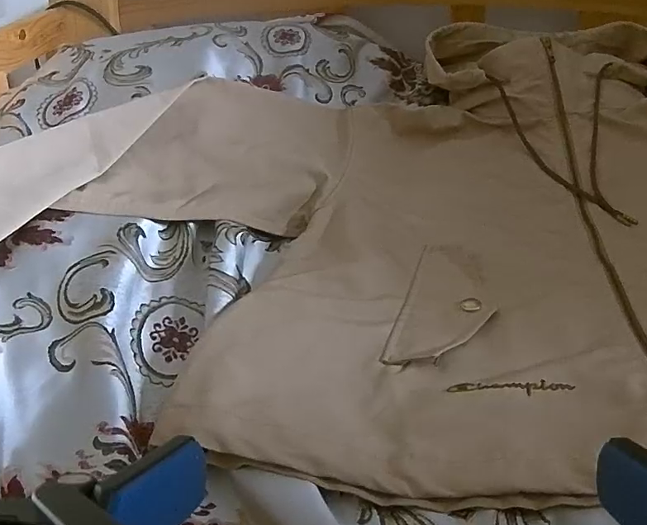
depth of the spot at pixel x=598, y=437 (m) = 0.300
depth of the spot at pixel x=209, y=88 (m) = 0.605
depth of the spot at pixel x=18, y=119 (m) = 0.536
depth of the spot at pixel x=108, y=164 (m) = 0.495
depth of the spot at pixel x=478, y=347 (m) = 0.387
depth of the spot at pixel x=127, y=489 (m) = 0.103
